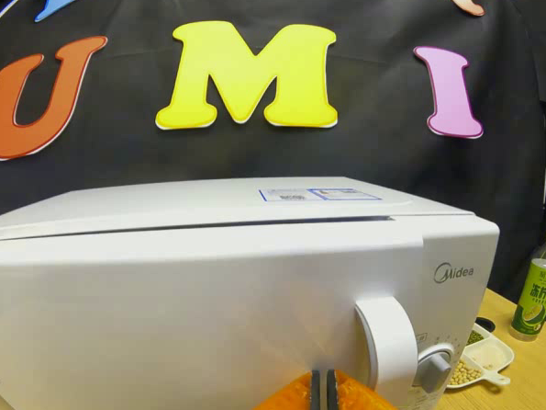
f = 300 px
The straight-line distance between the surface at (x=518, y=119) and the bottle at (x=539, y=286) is 24.1 inches.
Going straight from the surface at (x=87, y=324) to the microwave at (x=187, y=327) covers 2.0 inches.
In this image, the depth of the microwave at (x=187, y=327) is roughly 4.4 inches.
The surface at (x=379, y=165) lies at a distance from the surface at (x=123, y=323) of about 22.4 inches.
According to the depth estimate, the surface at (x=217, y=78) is 20.2 inches from the camera.
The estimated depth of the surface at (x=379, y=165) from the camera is 22.6 inches.
